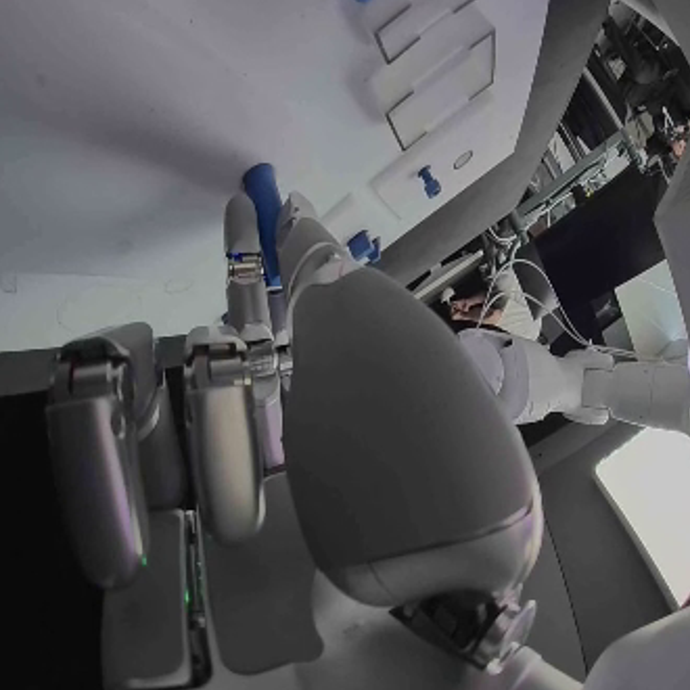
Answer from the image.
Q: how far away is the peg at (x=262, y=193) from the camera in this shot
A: Approx. 0.117 m.
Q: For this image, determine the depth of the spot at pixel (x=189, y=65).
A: Approx. 0.066 m.
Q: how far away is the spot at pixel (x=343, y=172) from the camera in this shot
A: Approx. 0.171 m.
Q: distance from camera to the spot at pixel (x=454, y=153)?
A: Approx. 0.211 m.
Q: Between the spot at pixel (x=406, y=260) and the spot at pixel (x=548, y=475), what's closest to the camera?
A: The spot at pixel (x=406, y=260).
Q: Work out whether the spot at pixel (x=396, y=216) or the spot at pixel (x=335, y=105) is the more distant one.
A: The spot at pixel (x=396, y=216).
